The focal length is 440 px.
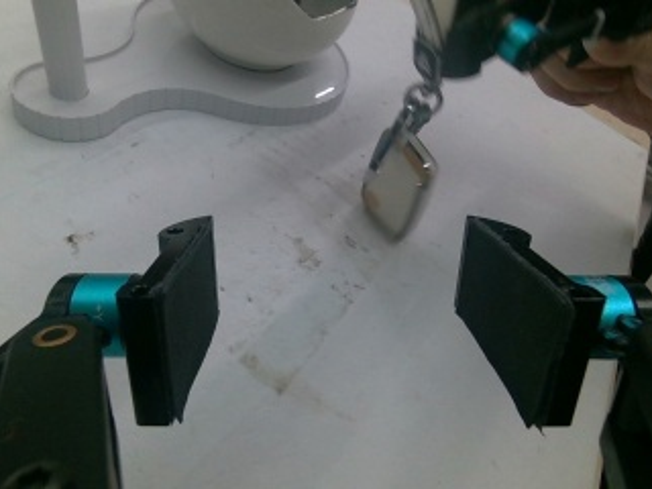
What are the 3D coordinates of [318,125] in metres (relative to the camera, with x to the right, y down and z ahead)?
(-0.006, -0.087, 0.322)

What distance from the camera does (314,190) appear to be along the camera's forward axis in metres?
0.28

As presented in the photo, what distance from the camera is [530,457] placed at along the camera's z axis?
0.21m

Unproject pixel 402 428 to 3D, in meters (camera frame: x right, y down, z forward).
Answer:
(0.034, 0.083, 0.200)

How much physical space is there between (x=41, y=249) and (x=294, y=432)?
140mm

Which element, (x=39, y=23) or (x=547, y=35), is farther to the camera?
(x=39, y=23)

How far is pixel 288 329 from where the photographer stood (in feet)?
0.69

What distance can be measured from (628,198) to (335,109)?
27.6 cm

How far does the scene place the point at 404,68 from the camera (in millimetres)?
426

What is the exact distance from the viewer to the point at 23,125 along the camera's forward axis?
0.23 meters

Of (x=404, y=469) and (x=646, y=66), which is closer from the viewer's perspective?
(x=404, y=469)

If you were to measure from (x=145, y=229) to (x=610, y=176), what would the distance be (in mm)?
412

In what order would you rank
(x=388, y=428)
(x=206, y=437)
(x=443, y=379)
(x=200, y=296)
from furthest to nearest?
(x=443, y=379) > (x=388, y=428) > (x=206, y=437) > (x=200, y=296)

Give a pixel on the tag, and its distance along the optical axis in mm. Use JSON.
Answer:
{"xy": [398, 184], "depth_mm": 251}

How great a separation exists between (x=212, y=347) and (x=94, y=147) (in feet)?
0.45

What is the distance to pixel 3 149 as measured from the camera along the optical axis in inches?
8.66

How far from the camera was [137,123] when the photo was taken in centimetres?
26.4

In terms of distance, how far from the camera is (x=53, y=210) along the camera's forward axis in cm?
20.8
